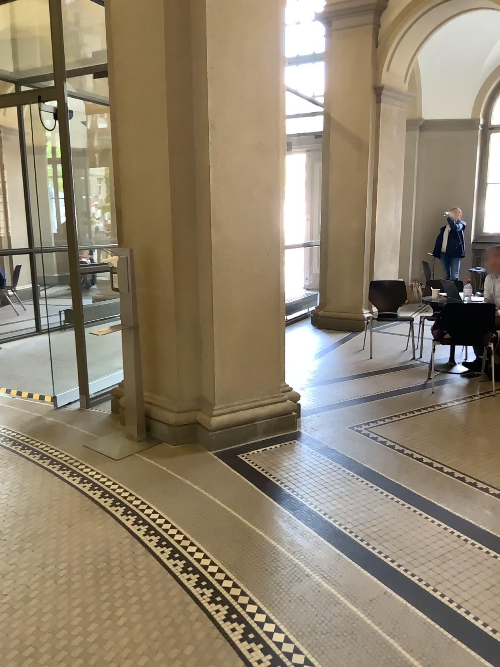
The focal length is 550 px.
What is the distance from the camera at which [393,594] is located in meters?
2.29

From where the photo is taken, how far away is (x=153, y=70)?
3.56 meters

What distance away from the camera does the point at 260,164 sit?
3643 millimetres

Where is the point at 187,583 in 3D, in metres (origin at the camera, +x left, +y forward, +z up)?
(0.27, 2.36, -1.07)

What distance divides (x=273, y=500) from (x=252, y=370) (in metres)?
1.09

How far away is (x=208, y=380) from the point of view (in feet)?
12.4

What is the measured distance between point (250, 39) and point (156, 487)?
2.78 metres

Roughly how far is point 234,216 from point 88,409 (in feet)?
6.83

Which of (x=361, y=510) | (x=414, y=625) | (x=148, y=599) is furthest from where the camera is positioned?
(x=361, y=510)

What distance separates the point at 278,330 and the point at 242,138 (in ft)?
4.37

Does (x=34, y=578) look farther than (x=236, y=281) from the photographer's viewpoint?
No

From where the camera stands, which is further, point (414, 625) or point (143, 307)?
point (143, 307)

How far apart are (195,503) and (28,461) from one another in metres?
1.27

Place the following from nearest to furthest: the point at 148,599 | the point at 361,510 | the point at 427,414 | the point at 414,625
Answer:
the point at 414,625 → the point at 148,599 → the point at 361,510 → the point at 427,414

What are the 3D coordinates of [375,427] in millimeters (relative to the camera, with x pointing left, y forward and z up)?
(-921, 4121, -711)

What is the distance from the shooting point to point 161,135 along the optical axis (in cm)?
363

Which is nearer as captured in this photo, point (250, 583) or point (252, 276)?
point (250, 583)

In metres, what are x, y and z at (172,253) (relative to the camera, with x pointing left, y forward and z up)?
(0.54, 3.76, 0.53)

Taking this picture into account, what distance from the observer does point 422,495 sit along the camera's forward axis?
311 cm

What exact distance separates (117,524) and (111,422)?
1.52 meters

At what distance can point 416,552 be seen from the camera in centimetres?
257

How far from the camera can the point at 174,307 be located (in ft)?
12.5

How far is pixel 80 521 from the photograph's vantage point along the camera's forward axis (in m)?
2.86
